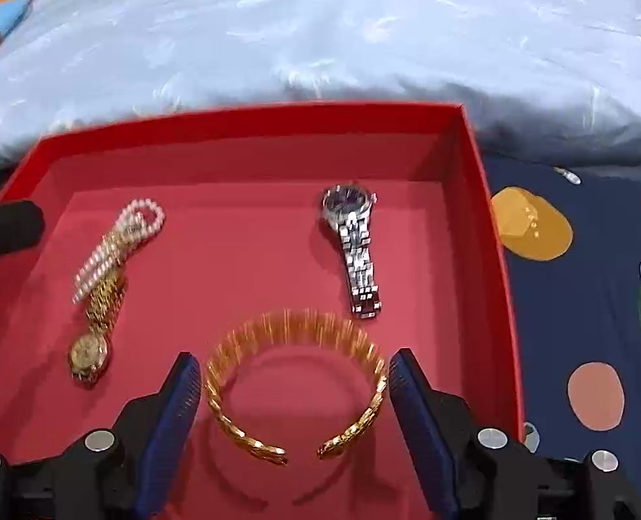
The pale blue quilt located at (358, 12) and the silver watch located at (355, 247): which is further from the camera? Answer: the pale blue quilt
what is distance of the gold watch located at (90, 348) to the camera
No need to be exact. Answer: 158 mm
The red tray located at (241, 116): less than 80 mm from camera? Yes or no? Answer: no
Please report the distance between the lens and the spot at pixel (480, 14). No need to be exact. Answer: 258 mm
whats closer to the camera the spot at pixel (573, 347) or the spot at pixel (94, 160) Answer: the spot at pixel (573, 347)
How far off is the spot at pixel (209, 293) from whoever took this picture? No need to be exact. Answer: 178 mm
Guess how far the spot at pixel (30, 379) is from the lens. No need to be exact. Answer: 157 mm
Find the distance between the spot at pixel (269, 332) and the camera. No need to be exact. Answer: 155 mm
